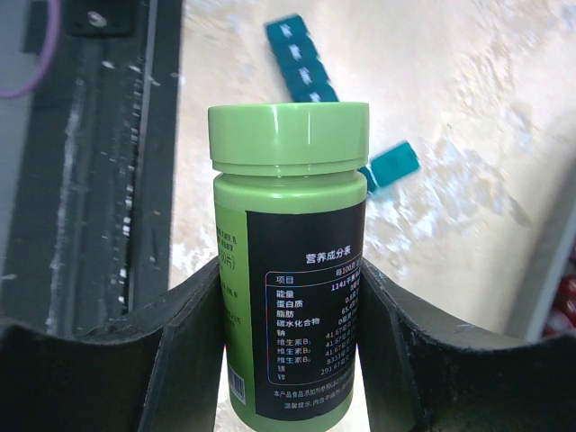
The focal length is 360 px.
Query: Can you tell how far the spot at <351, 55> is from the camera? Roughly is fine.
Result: 369 mm
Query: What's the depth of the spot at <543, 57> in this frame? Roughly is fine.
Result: 364 mm
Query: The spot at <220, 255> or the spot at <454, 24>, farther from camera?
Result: the spot at <454, 24>
